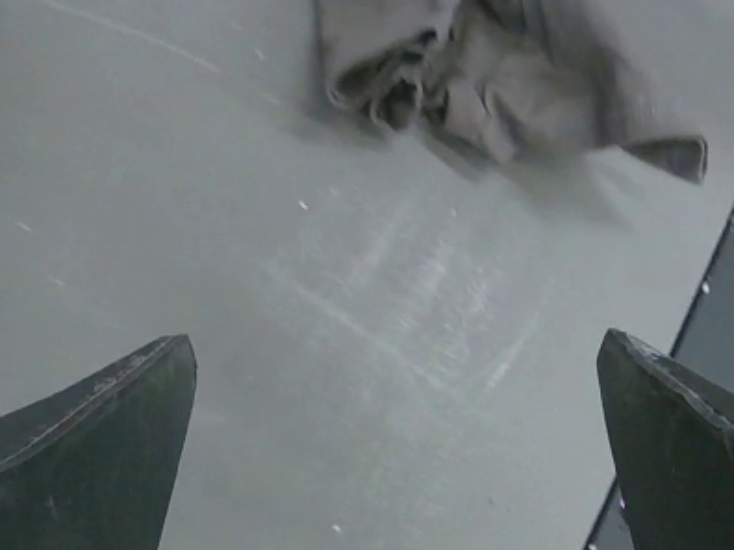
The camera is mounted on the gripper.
How far off is the surface at (644,530) from whoever took this picture?
a: 35 in
b: 9 in
c: 18 in
d: 5 in
d
Say which is nearer to the lens: the surface at (701,91) or the surface at (278,136).
a: the surface at (278,136)
b: the surface at (701,91)
a
Can you see whether the surface at (149,480) or the surface at (228,76) is farther from the camera?
a: the surface at (149,480)
b: the surface at (228,76)
b
Judging from the image, how far is the surface at (228,76) from the surface at (149,480)?
a: 18 in
b: 6 in
c: 10 in
c
how far away is the surface at (701,91) from the surface at (278,136)
a: 5 in
b: 10 in
c: 3 in
b
What's the distance from my viewpoint to the surface at (697,332)?
a: 14 in
b: 27 in
a
Can you tell how far the surface at (479,482) is from the camera?
a: 56 in
b: 34 in
c: 13 in
d: 21 in
c
